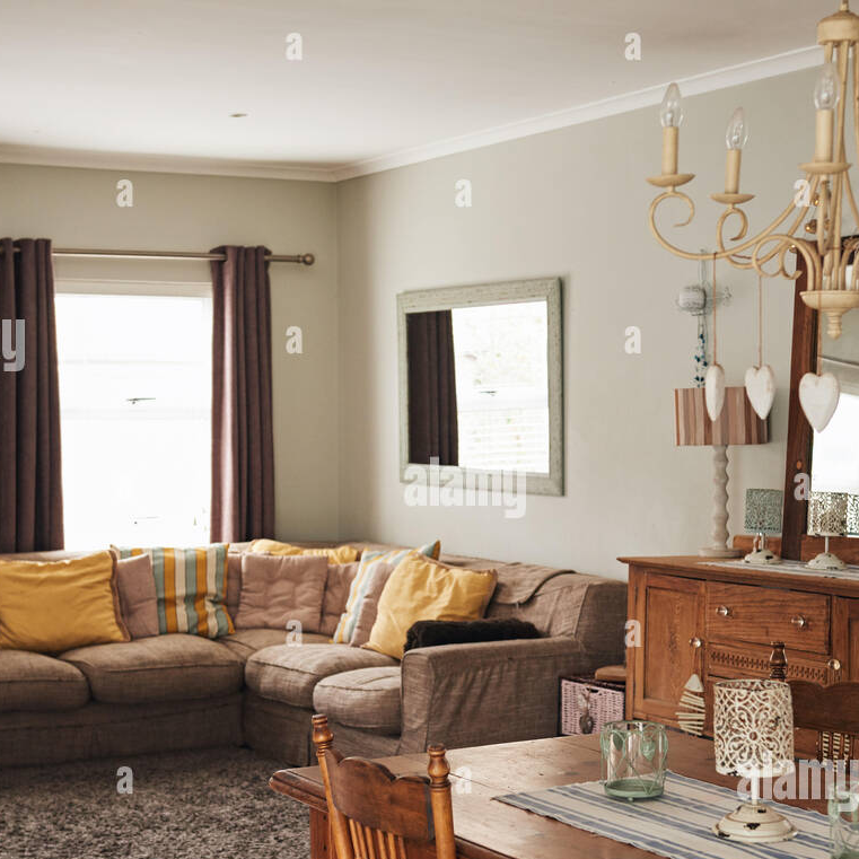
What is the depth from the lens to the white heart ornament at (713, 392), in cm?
428.9
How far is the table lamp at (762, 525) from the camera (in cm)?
503.1
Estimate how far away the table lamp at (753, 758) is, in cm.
230.1
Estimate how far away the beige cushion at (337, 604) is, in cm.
694.5
